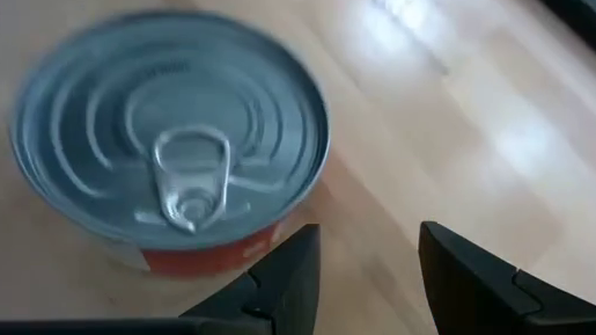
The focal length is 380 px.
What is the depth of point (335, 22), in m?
0.210
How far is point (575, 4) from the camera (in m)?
0.262
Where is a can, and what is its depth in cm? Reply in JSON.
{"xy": [171, 123], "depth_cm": 11.1}
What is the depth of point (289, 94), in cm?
12.8
